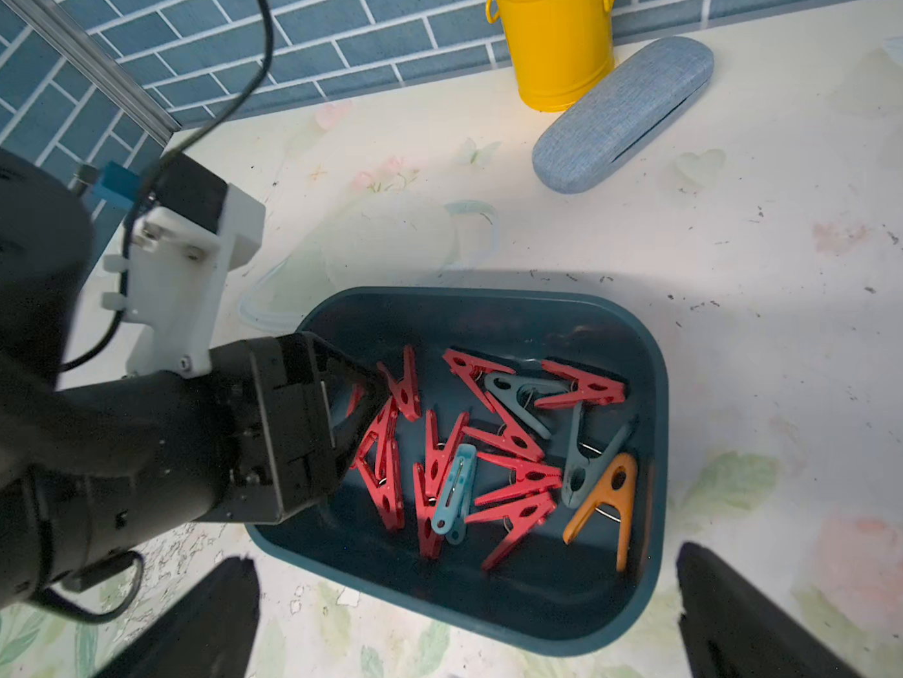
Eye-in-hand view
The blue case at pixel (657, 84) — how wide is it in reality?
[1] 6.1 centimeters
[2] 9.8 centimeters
[1]

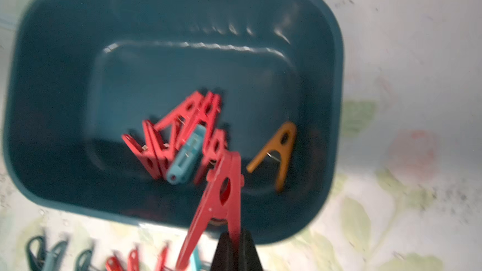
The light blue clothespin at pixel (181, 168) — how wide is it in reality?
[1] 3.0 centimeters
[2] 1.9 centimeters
[2]

